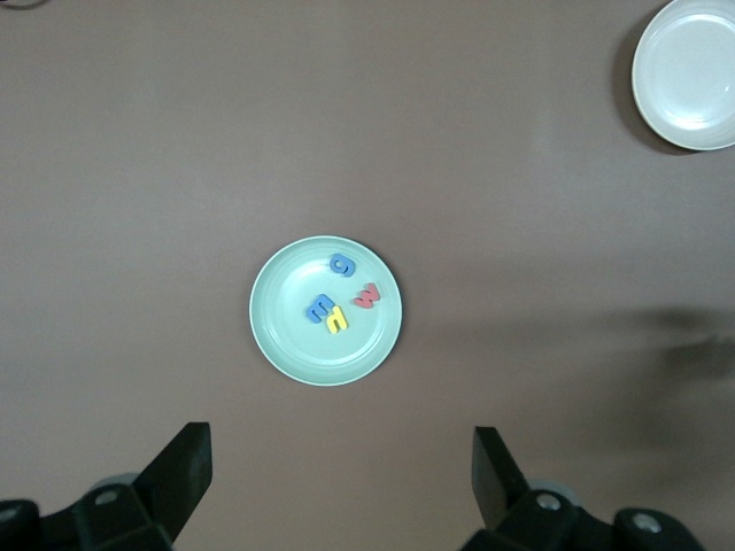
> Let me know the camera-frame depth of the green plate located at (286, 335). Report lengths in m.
~0.604 m
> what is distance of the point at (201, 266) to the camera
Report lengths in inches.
~23.7 in
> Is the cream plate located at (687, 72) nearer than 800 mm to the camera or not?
yep
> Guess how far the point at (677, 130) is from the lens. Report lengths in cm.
~58.1 cm
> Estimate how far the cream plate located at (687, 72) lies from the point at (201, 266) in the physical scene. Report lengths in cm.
~69.0 cm
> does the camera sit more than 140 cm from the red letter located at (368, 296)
nope
